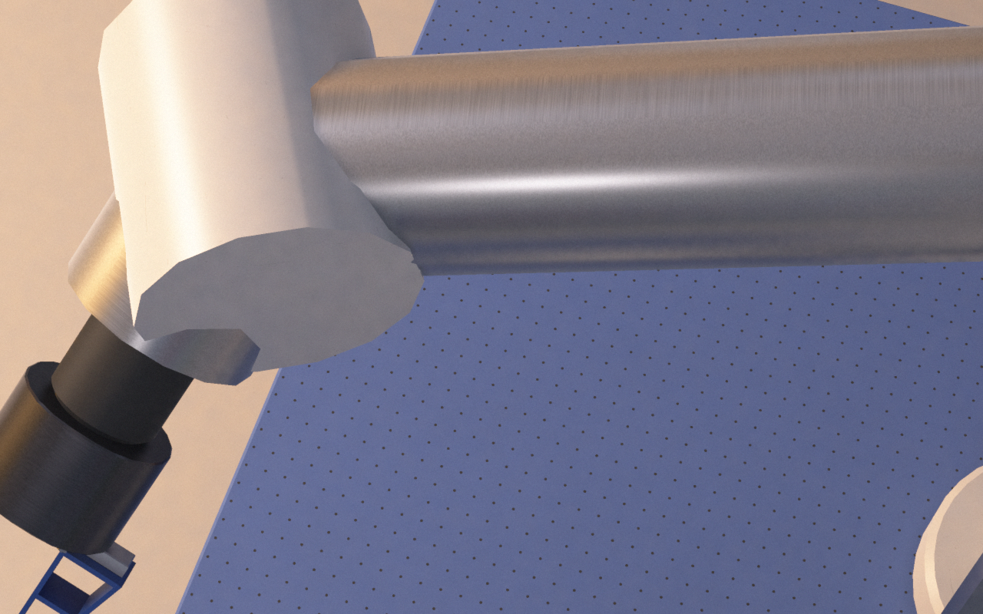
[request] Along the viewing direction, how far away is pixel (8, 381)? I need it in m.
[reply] around 1.912m
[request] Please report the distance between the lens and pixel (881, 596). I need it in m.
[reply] around 1.038m
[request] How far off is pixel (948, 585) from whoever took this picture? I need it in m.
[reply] around 1.005m
